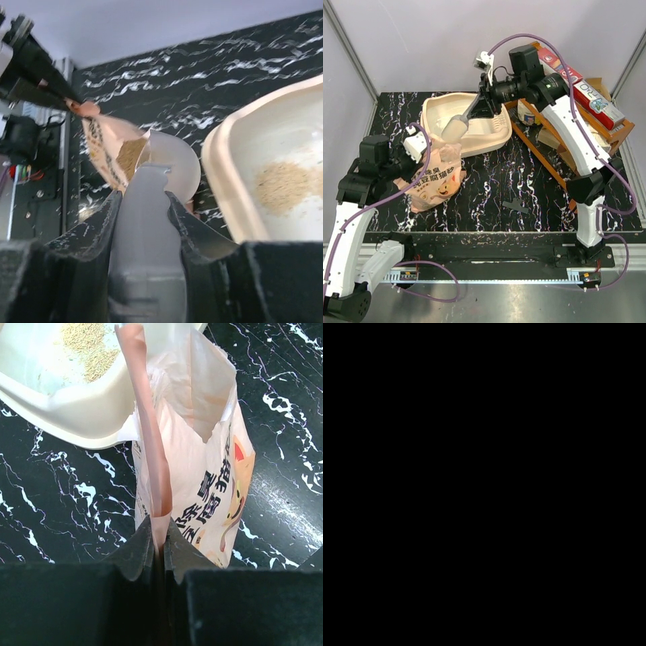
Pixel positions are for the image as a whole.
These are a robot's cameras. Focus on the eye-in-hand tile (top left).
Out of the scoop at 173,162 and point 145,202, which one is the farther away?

the scoop at 173,162

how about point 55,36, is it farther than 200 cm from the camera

no

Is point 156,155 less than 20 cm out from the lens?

yes

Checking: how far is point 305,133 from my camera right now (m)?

0.521 m

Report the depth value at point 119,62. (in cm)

69.0 cm

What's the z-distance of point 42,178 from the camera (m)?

0.592 m

